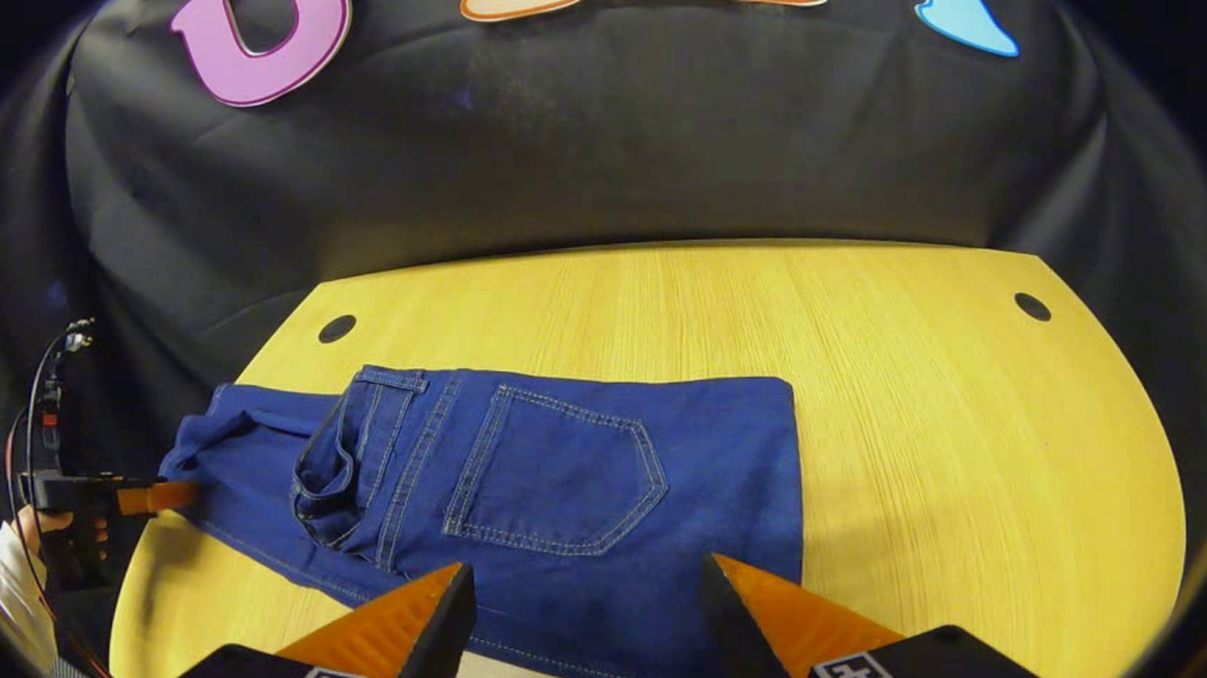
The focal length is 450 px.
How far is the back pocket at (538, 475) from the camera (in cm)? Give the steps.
Physical size ≈ 12.4 cm
Endpoints: (468, 457), (653, 507)
Size in the image = sqrt((653 - 468)^2 + (507 - 457)^2) = 192 px
Depth = focal length * physical size / size in the image = 450 * 12.4 / 192 = 29.1 cm
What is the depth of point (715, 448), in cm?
27.8
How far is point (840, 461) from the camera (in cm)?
27.9
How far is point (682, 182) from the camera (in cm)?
44.5
